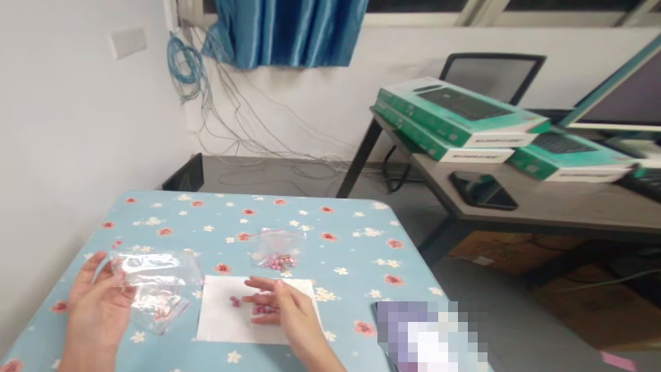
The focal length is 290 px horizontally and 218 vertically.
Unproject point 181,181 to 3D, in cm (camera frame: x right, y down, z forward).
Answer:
(-68.1, -5.1, 123.3)

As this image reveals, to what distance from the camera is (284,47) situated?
5.574 feet

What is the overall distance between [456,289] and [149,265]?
146.0 centimetres

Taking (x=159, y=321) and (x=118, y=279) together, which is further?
(x=159, y=321)

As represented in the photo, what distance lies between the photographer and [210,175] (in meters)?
1.876

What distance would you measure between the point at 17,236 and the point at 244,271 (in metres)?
0.510

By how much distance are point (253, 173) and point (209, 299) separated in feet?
5.753

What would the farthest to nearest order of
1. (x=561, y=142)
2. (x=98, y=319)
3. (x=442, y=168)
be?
(x=561, y=142)
(x=442, y=168)
(x=98, y=319)

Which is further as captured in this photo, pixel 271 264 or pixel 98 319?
pixel 271 264

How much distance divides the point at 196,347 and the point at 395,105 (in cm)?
104.5

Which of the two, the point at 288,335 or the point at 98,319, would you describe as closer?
the point at 98,319

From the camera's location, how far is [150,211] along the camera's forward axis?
511mm

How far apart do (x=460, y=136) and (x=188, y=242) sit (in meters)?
0.696

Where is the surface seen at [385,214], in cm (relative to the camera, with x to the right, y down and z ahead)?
(10.3, 8.3, 67.2)

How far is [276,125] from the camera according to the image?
2.149 metres

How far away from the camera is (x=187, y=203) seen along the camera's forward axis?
0.566m

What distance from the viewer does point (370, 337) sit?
385 mm

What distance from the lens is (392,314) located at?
1.378ft

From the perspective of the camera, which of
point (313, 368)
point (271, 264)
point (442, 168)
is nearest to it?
point (313, 368)

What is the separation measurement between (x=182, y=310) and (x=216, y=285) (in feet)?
0.241

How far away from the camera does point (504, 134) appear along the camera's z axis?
83.1 cm

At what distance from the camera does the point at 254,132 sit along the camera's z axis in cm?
212.7

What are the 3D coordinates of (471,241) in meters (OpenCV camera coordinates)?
(0.605, 0.361, 1.600)
